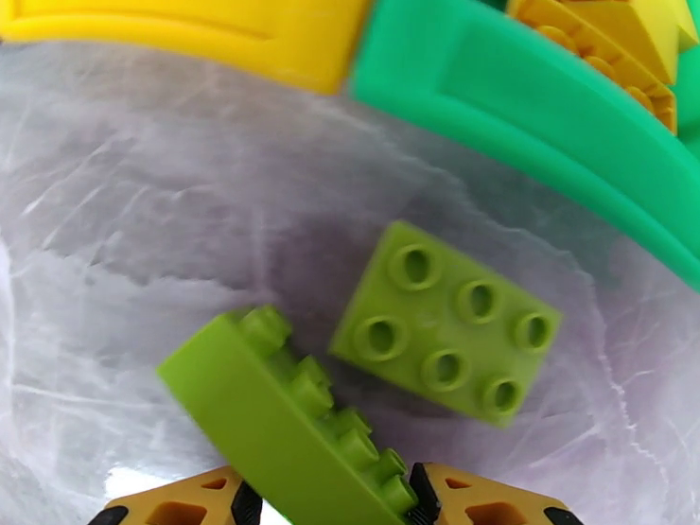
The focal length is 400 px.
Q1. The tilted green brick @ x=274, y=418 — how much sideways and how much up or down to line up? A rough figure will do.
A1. Left by 13mm; up by 30mm

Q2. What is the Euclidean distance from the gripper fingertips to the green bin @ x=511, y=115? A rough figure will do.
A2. About 90mm

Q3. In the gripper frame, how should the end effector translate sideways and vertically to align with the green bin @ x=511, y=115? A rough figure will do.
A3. Right by 31mm; up by 83mm

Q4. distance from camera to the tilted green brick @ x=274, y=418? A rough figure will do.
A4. About 70mm

